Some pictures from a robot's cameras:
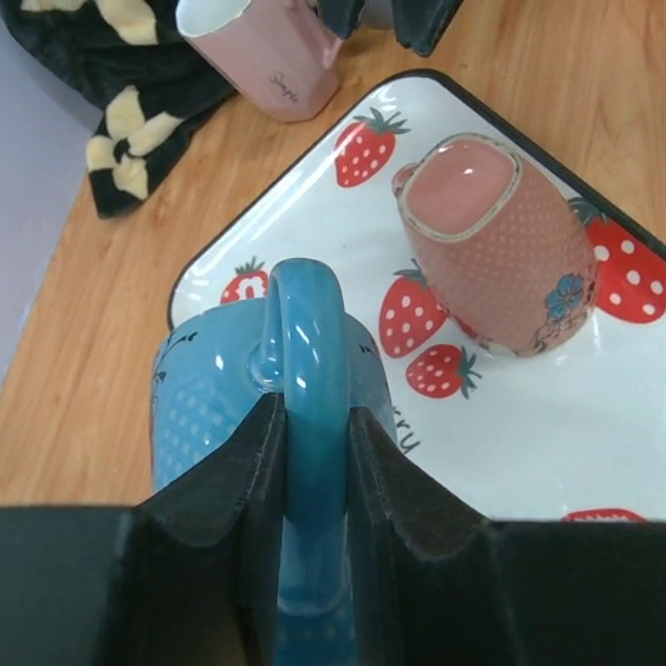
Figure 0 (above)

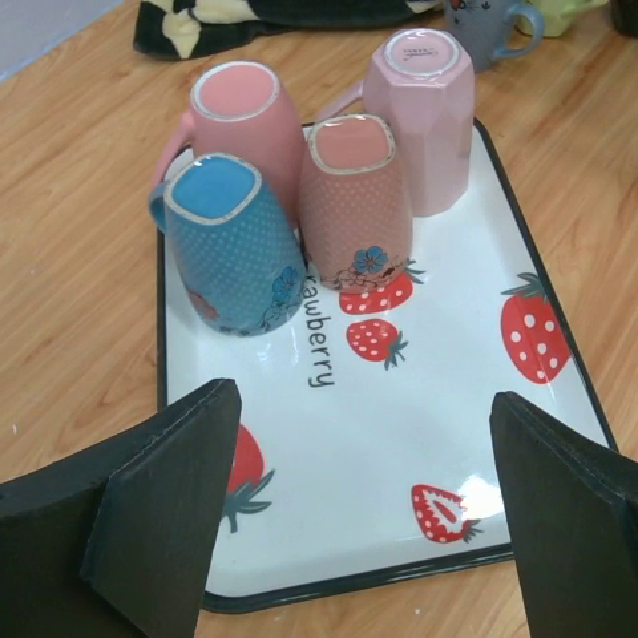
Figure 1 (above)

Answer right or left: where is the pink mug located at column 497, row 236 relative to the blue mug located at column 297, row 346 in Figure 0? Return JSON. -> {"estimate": "right"}
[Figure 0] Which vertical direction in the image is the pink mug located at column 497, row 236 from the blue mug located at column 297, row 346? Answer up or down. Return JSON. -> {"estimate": "up"}
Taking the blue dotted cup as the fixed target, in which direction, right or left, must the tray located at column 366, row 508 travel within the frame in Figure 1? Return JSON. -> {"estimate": "left"}
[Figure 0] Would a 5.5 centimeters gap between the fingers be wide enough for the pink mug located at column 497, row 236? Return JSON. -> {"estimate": false}
